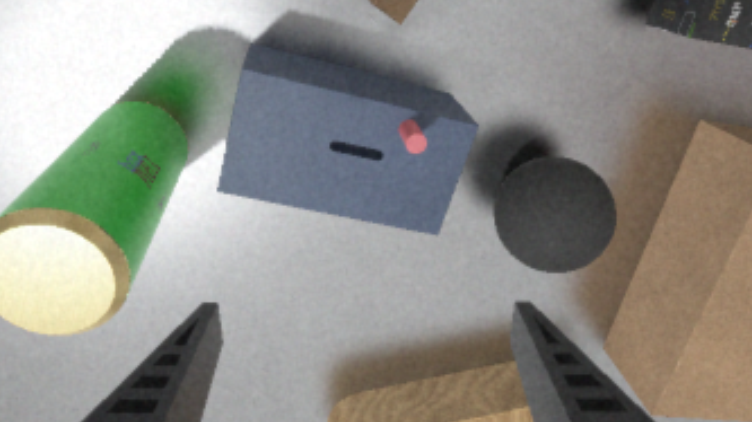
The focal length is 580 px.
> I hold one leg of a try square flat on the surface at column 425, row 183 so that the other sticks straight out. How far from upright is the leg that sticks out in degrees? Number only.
0
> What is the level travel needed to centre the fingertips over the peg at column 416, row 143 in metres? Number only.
0.04
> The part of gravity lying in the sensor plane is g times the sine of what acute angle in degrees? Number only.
29
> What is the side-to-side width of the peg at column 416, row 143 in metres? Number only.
0.01
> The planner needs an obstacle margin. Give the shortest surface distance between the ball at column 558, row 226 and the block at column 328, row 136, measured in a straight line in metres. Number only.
0.04
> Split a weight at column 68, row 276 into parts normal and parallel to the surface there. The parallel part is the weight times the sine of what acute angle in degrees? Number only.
0
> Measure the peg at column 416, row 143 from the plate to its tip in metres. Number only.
0.02
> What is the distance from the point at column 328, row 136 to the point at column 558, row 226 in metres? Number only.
0.13
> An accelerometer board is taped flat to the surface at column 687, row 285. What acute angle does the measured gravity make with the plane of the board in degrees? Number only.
0
